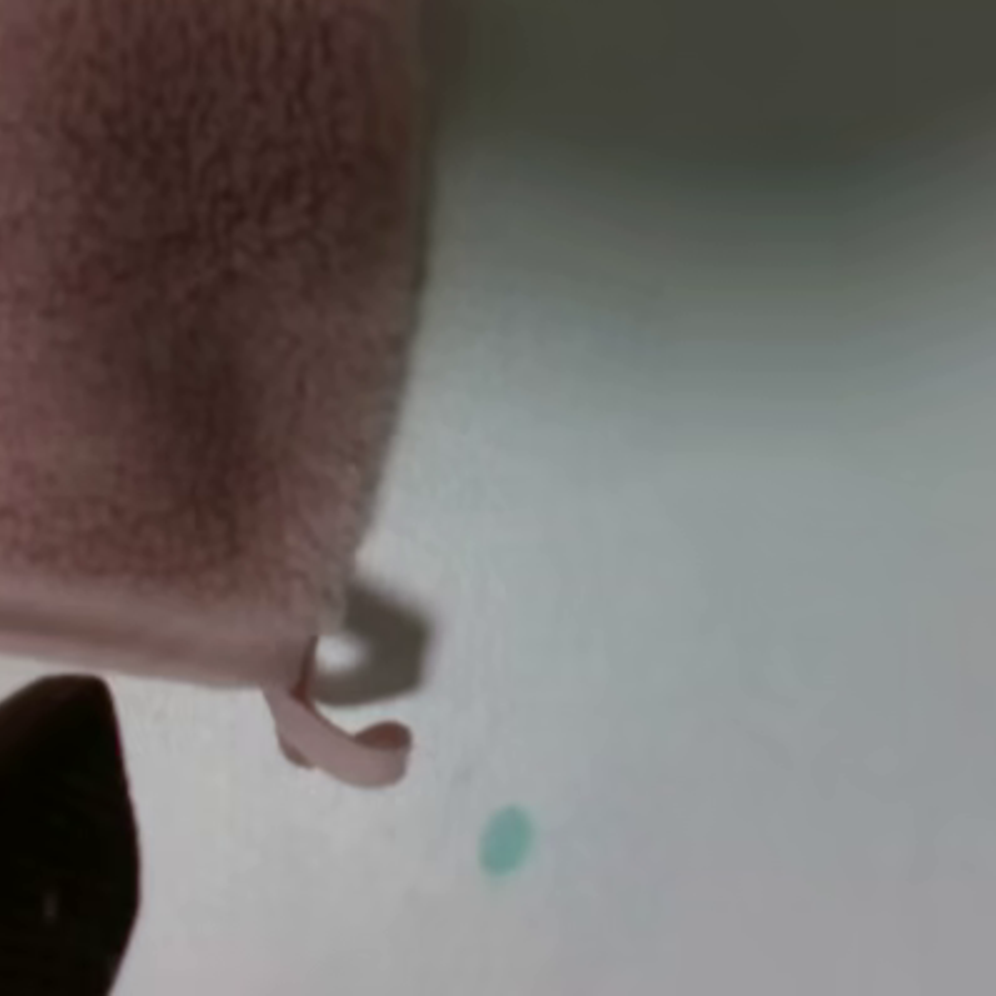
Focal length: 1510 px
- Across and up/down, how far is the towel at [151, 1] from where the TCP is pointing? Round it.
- Left: 6cm and up: 5cm
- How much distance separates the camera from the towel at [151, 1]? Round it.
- 15cm
